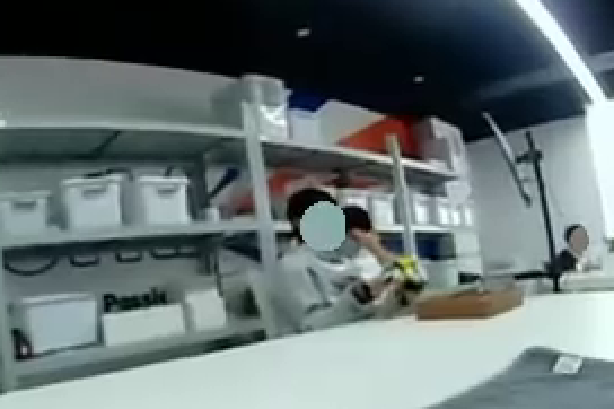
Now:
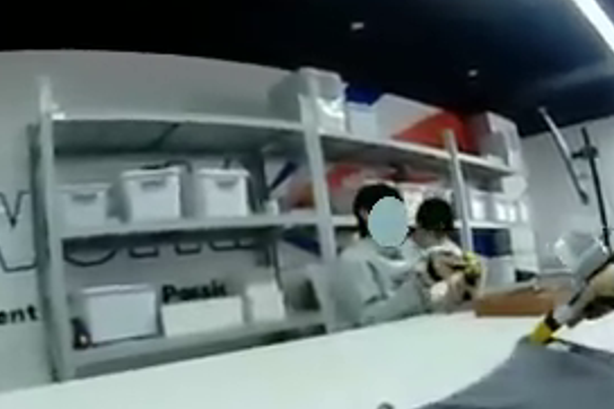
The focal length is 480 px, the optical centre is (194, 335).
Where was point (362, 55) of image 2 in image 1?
[308, 61]
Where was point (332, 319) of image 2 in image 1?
[273, 325]
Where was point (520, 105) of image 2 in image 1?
[465, 110]
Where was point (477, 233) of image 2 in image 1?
[421, 238]
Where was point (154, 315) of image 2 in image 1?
[95, 324]
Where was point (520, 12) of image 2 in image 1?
[467, 19]
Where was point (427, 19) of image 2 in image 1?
[373, 26]
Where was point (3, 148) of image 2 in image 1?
out of view
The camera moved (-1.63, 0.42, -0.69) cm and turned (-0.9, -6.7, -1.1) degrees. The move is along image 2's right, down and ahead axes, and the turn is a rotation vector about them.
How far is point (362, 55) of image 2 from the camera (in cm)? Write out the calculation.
In image 1: (308, 61)
Lens distortion: too large to triangulate
Estimated depth ≈ 313.1 cm
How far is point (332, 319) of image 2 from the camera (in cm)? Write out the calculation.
In image 1: (273, 325)
Lens distortion: small
With the camera's turn undone = (273, 325) rotated by (0.9, 6.7, 1.1) degrees = (332, 319)
Disparity in x = 332 − 332 = 0 px, too small to triangulate
Estimated depth ≈ 181.8 cm
